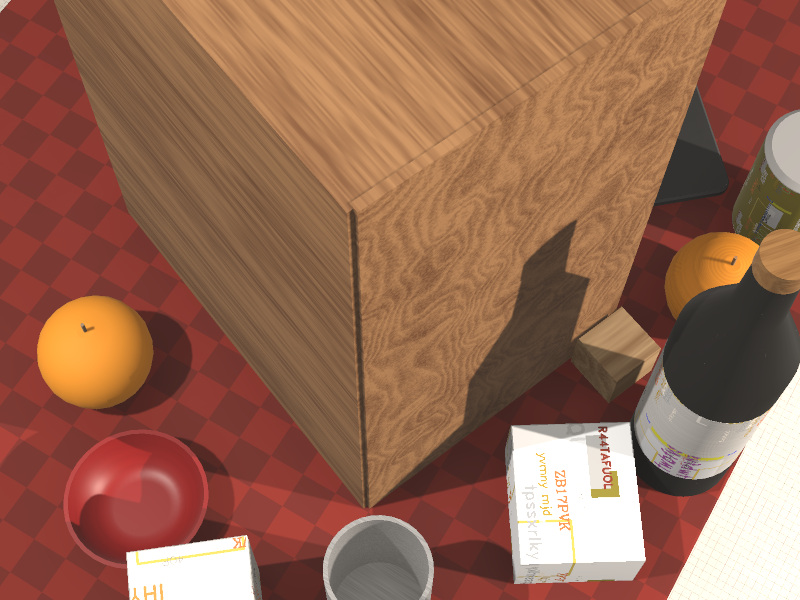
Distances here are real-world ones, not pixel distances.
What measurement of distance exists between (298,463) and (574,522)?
0.20 meters

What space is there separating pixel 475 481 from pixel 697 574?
80.3 cm

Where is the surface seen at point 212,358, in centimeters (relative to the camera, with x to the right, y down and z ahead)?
(-13.8, 4.3, 101.3)

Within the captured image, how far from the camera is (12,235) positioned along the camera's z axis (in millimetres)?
1056

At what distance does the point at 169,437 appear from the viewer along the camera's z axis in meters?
0.96

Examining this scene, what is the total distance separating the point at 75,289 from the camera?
3.401ft

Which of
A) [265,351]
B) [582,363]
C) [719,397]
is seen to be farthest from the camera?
[582,363]

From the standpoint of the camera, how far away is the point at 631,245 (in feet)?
2.93

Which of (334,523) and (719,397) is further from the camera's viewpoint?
(334,523)

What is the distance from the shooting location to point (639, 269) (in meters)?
1.05

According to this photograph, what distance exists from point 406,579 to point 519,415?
0.480 feet

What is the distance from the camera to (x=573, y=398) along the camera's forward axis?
1002mm

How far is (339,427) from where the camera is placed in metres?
0.86

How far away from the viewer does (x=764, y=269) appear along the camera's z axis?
714 millimetres

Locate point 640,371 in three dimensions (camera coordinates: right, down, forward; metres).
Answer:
(0.173, 0.051, 0.988)

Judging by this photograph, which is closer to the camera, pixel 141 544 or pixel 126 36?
pixel 126 36

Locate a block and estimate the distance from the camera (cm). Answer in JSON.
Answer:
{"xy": [615, 354], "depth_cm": 97.2}

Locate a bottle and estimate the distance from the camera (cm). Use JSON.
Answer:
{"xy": [720, 373], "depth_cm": 79.3}

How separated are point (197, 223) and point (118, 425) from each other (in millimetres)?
204
